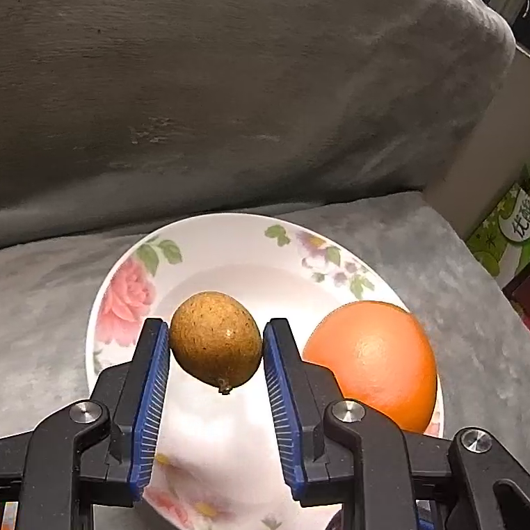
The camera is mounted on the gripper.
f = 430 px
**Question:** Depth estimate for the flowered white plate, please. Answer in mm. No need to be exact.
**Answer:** 228

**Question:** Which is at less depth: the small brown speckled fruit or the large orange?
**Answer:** small brown speckled fruit

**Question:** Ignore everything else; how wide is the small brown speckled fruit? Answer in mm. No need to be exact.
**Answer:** 29

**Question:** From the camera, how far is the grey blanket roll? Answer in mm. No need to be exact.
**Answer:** 147

